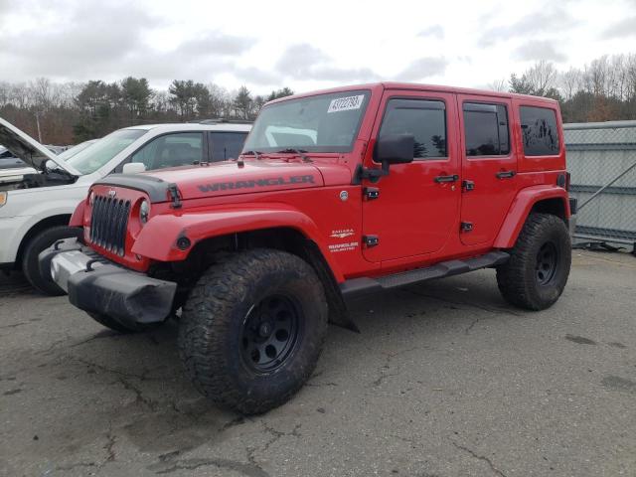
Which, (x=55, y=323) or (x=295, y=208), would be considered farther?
(x=55, y=323)

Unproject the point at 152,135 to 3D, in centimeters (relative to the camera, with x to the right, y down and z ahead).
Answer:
(-188, -117, 568)

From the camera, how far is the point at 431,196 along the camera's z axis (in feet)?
12.6

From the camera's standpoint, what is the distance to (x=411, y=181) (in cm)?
369

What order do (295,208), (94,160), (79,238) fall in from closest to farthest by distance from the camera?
1. (295,208)
2. (79,238)
3. (94,160)

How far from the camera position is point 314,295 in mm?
3016

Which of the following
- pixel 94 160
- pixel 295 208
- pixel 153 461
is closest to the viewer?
pixel 153 461

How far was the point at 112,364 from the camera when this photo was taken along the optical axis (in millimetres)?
3576

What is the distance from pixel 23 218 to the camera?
493 cm

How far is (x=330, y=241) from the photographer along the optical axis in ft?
10.8

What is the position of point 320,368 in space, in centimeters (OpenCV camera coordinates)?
(2, 91, 353)

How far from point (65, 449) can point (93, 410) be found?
0.39 meters

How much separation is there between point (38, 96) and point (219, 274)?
69.8 meters

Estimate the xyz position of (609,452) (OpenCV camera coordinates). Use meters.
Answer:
(1.47, 1.08, 2.53)

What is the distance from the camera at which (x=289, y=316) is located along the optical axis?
3.06 meters

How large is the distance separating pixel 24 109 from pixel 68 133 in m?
10.5

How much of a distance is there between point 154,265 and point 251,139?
181 centimetres

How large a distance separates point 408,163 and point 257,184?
1.23 metres

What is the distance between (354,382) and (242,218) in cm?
137

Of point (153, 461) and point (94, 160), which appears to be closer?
point (153, 461)

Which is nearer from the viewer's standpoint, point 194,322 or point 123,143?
point 194,322

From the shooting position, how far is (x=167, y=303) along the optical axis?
8.46 ft

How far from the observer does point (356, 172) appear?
11.0 ft
